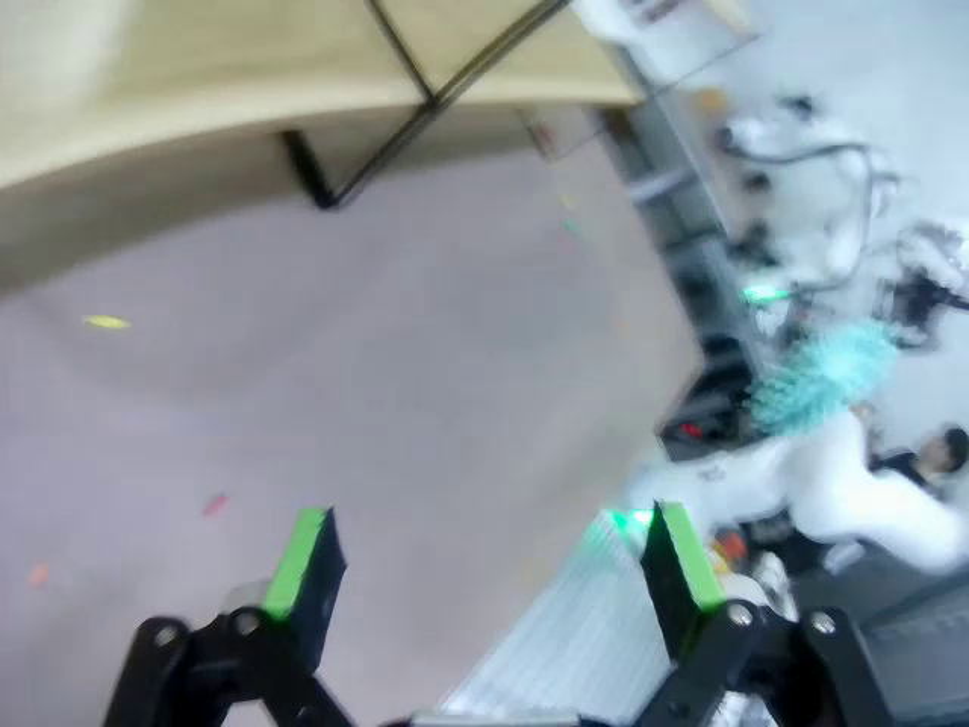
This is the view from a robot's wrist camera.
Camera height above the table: 23.5 centimeters
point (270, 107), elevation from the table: 0.0 centimeters
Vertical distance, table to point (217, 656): 13.0 centimeters
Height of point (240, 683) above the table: 13.0 centimeters
